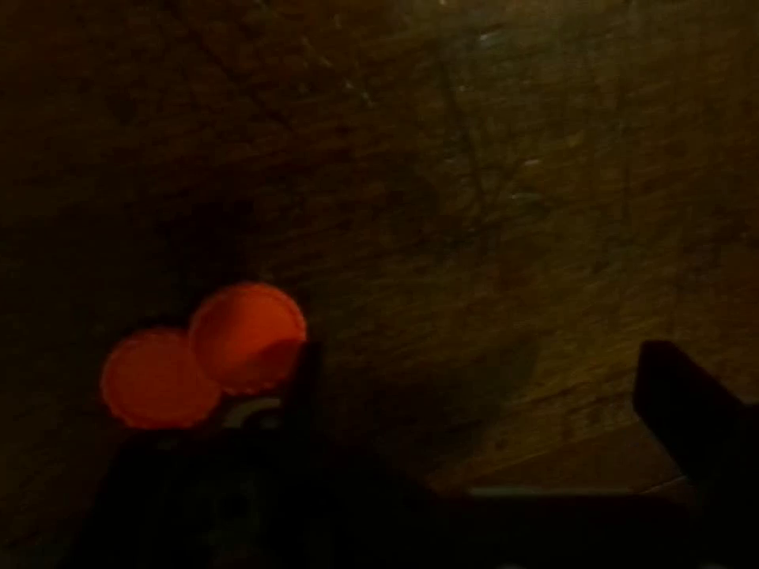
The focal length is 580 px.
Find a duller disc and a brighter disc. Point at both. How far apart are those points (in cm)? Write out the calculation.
Duller disc: at (158, 382), depth ≈ 15.5 cm
Brighter disc: at (246, 336), depth ≈ 15.2 cm
Offset in the image plane ≈ 2.7 cm
Depth offset = 15.5 − 15.2 = 0.3 cm
Straight-line distance = √(offset in the image plane² + depth offset²) = √(2.7² + 0.3²) = 2.7 cm
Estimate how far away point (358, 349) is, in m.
0.174
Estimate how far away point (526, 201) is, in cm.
16.6
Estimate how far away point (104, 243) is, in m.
0.143
